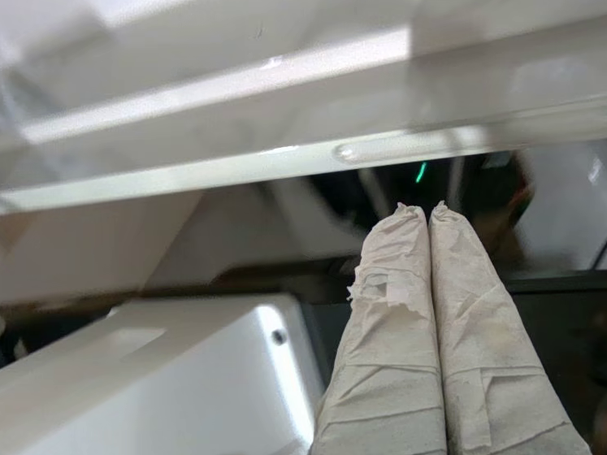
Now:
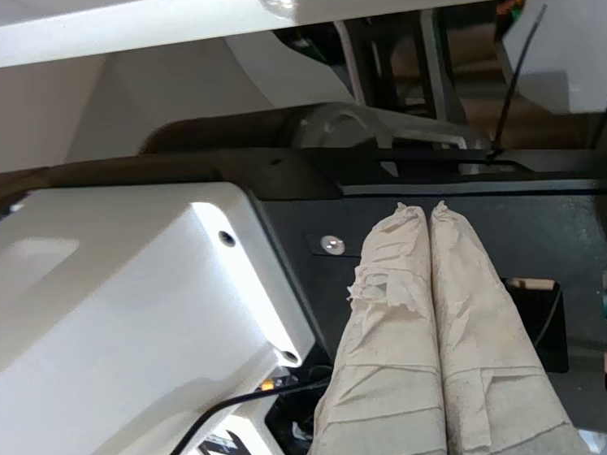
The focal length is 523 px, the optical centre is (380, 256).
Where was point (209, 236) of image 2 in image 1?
[264, 334]
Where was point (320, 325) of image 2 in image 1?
hidden
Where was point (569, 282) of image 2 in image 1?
hidden
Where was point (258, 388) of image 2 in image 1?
out of view
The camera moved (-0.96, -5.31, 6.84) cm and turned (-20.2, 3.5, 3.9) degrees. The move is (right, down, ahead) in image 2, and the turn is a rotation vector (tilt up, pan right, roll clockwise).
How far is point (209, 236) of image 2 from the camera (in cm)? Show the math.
In image 1: (264, 334)
Lens distortion: small
Corrected for the turn = (264, 334) rotated by (20.2, -3.5, -3.9) degrees = (228, 157)
Shift in y = 157 − 236 = -79 px
Pixels from centre = 157 − 256 = -99 px
Depth = (focal length × move down − pixels from centre × move ahead) / shift = (523 × (-5.31) − (-99) × 6.84) / (-79) = (-2777.13 − (-677.16)) / (-79) = -2099.97 / (-79) = 26.6 cm
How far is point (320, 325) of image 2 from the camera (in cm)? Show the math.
In image 1: hidden, so can't triangulate
Estimated depth ≈ 30.8 cm
